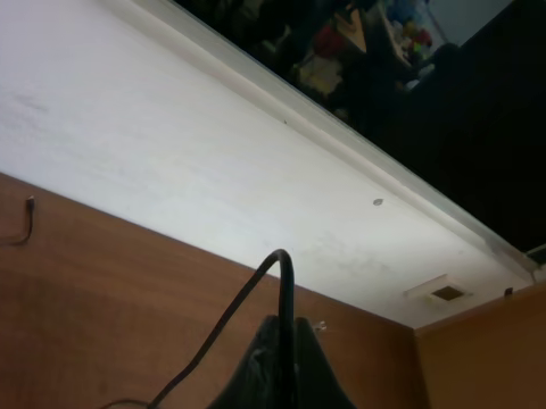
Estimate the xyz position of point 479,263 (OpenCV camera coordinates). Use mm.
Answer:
(469, 133, 808)

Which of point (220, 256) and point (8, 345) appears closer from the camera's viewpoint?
point (8, 345)

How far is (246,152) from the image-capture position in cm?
57.4

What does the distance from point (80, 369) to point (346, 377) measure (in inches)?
22.28

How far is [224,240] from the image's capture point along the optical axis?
757 millimetres

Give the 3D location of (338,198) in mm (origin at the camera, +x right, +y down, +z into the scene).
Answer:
(116, -11, 649)

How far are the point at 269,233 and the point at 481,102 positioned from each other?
0.44 m

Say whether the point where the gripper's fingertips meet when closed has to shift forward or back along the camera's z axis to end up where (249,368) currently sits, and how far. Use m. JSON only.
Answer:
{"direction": "back", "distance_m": 0.029}

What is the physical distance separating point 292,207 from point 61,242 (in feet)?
1.27

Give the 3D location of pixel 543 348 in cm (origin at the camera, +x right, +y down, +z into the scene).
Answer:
(63.2, 33.7, 81.9)

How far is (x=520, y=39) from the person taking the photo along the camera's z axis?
0.48 m

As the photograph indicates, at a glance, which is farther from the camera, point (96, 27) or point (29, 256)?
point (29, 256)

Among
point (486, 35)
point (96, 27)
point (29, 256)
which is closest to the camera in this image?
point (96, 27)

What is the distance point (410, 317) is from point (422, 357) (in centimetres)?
13.5

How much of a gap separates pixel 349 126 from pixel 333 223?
197 millimetres

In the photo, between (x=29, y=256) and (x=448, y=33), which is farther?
(x=29, y=256)

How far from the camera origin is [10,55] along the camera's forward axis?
461 mm

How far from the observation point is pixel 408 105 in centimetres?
56.6

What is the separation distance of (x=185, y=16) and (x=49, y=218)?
39.9 centimetres

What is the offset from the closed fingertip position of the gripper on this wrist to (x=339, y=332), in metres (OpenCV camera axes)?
(0.162, 0.285, 0.816)

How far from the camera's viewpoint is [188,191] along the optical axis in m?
0.65

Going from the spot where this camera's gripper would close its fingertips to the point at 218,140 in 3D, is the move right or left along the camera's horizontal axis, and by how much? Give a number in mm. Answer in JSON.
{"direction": "left", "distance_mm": 84}

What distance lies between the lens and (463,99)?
553 mm

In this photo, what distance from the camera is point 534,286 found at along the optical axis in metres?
0.89

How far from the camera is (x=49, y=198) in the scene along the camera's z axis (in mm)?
642

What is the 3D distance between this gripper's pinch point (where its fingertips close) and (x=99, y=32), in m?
0.46

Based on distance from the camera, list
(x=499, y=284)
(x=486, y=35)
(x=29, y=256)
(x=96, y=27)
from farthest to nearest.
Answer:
(x=499, y=284), (x=29, y=256), (x=486, y=35), (x=96, y=27)
